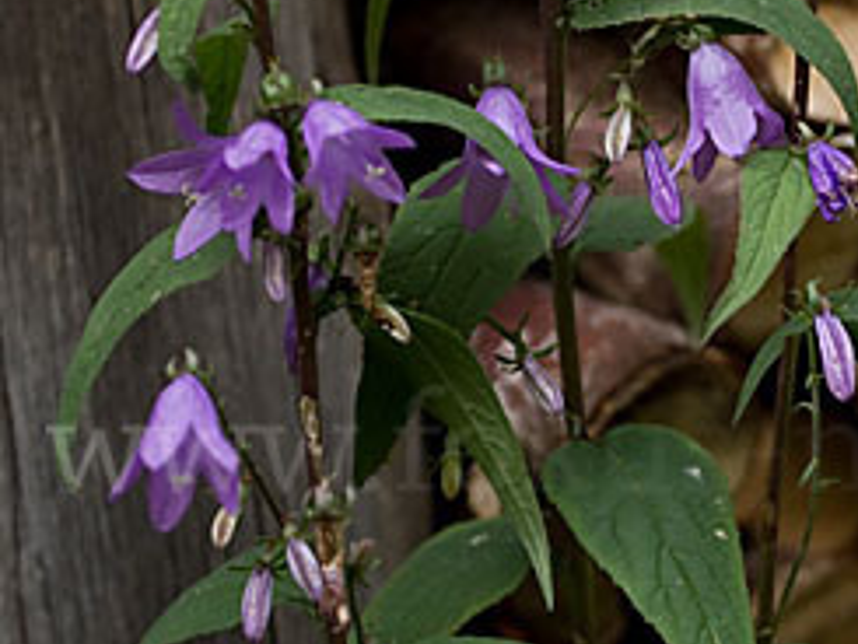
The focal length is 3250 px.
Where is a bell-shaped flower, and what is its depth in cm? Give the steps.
Pixel: (180, 453)
Edges: (162, 530), (197, 379)
Size in the image = √((197 − 162)² + (530 − 379)²) = 155 px
Physical size ≈ 2.9 cm
Depth = focal length × physical size ÷ size in the image = 3250 × 2.9 ÷ 155 = 60.8 cm
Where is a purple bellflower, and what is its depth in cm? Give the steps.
Pixel: (225, 183)
Edges: (127, 176), (292, 183)
Size in the image = √((292 − 127)² + (183 − 176)²) = 165 px
Physical size ≈ 3.1 cm
Depth = focal length × physical size ÷ size in the image = 3250 × 3.1 ÷ 165 = 61.1 cm
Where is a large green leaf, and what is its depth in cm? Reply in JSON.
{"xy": [670, 558], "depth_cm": 66.0}
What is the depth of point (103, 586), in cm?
82.3
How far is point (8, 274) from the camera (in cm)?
80.7
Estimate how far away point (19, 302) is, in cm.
80.7
